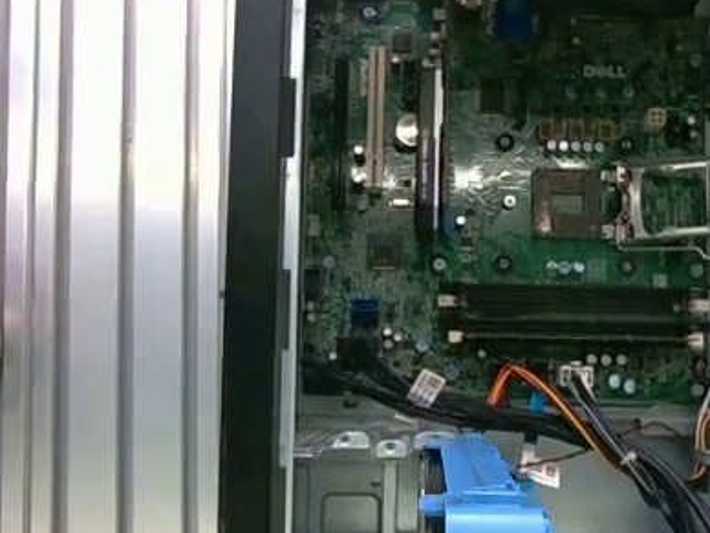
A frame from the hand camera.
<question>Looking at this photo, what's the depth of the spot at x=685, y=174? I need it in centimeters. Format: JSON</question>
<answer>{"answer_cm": 43.2}</answer>
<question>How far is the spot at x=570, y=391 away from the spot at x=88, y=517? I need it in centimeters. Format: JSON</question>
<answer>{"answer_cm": 30.1}</answer>
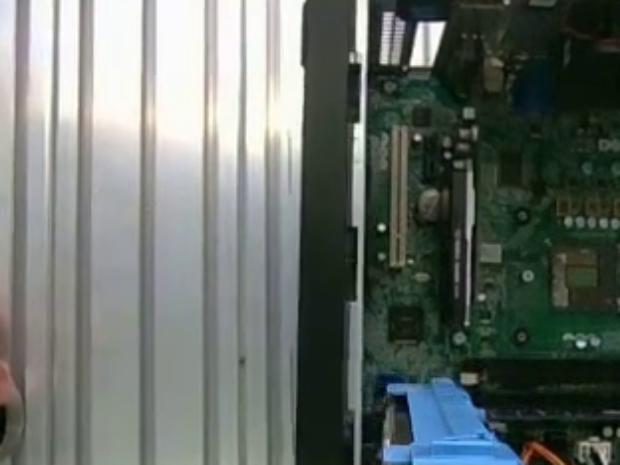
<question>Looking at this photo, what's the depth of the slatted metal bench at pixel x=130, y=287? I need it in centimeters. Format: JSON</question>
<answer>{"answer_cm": 51.3}</answer>
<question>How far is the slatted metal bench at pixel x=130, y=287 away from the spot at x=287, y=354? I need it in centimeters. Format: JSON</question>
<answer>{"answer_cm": 10.8}</answer>
